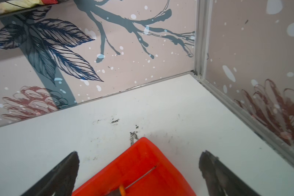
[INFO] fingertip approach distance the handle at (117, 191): 0.06 m.
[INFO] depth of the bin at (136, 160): 0.27 m.
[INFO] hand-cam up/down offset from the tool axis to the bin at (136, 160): Down: 0.16 m.
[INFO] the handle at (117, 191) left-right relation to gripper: Left.
